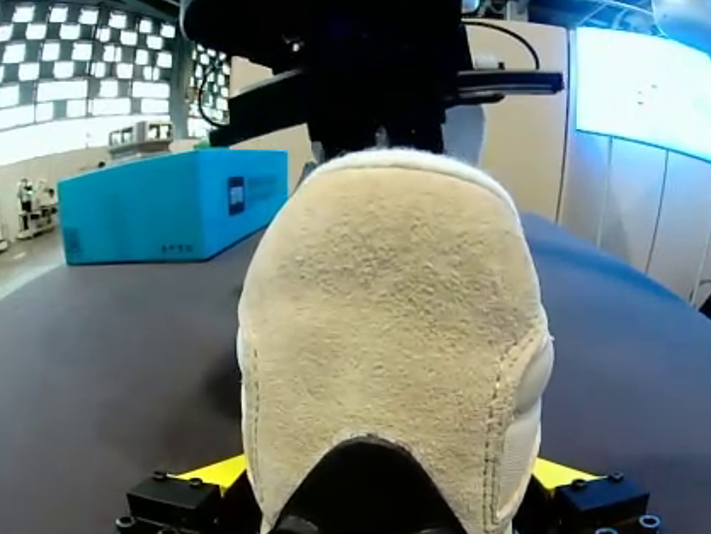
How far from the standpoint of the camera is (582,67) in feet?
5.066

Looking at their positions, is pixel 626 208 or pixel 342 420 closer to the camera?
pixel 342 420

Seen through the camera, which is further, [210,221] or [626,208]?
[626,208]

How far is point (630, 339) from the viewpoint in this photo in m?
0.239

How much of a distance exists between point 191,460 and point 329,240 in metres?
0.128

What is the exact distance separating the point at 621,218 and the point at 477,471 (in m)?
2.528

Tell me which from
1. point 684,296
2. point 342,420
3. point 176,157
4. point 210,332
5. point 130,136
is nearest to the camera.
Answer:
point 342,420

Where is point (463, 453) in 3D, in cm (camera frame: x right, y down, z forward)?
(2.2, 3.8, 6.5)

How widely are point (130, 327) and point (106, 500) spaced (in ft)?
0.602

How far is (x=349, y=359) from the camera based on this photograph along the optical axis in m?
0.071

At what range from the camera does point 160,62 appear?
444.7cm

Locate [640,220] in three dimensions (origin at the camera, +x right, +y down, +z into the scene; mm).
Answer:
(1869, -397, 1840)

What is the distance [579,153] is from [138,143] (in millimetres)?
4034

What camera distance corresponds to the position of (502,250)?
0.233 ft

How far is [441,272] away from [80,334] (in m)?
0.317

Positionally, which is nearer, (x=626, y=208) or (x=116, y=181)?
(x=116, y=181)

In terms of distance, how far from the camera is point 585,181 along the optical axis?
1.829 metres

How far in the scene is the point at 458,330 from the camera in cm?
6.9

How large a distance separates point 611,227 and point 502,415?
249.2 cm

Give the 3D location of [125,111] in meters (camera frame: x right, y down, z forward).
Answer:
(-3.300, -2.341, 4.027)

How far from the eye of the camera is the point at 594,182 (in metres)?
1.813

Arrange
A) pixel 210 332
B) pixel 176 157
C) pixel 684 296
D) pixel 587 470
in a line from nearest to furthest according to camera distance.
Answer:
pixel 587 470
pixel 210 332
pixel 176 157
pixel 684 296

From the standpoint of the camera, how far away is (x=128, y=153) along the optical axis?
11.015ft
